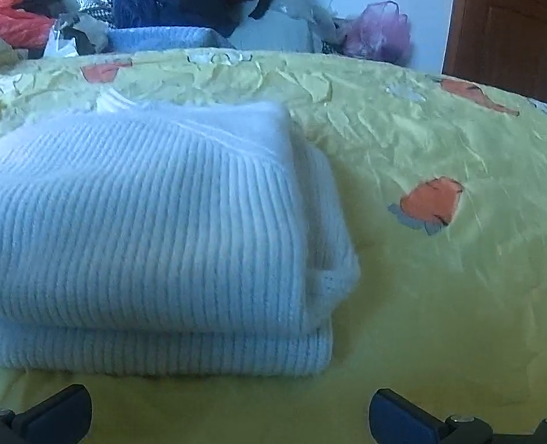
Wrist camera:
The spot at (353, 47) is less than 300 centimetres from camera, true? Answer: yep
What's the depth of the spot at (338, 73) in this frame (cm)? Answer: about 58.1 centimetres
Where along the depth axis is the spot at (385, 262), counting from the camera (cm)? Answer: about 24.4 centimetres
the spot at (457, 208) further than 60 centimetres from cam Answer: nope
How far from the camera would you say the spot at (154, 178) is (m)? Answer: about 0.196 metres
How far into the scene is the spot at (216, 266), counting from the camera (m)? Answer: about 0.156 metres
